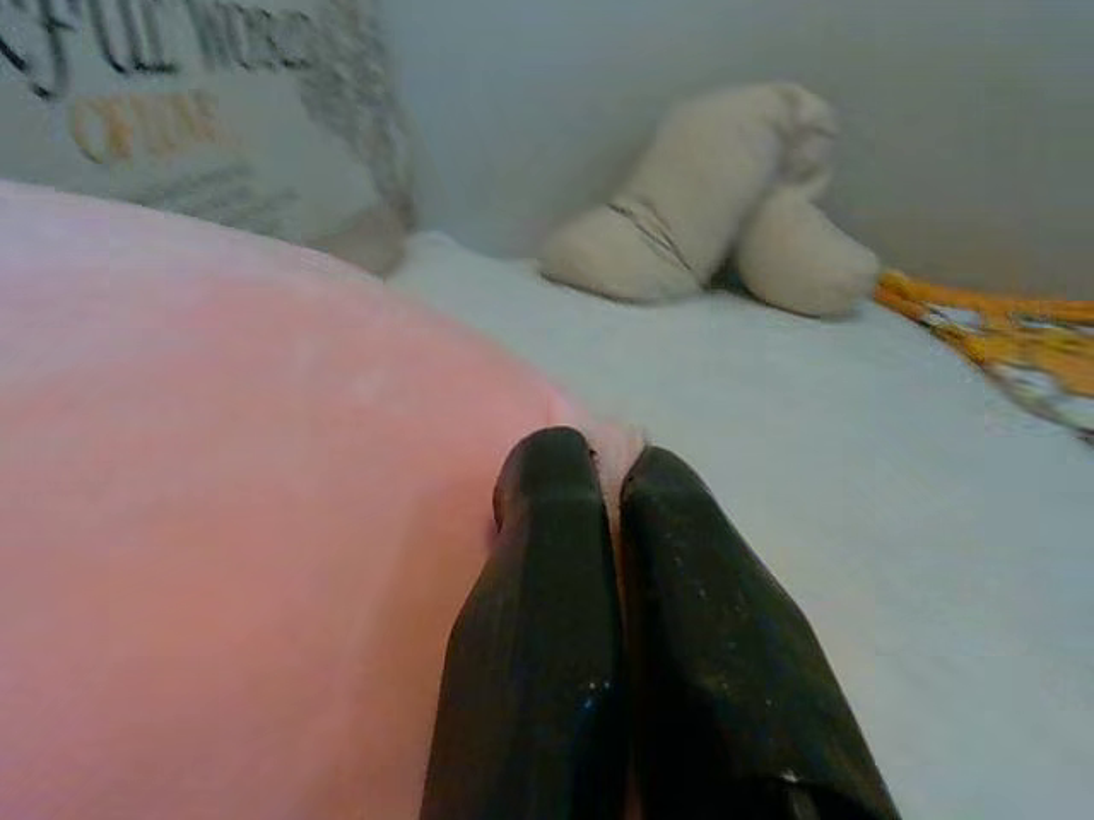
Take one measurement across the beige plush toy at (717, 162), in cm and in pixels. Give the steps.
Actual size ≈ 25.7 cm
Edges: (708, 282), (723, 92)
Size in the image = √((723 - 708)² + (282 - 92)²) = 191 px
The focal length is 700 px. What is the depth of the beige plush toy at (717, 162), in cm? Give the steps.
Distance from the camera = focal length × actual size / size in the image = 700 × 25.7 / 191 = 94.2 cm
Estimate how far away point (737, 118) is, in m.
0.924
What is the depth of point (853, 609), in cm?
43.2
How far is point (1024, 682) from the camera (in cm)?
39.5
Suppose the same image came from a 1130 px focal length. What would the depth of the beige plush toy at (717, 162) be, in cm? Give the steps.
Distance from the camera = focal length × actual size / size in the image = 1130 × 25.7 / 191 = 152.0 cm
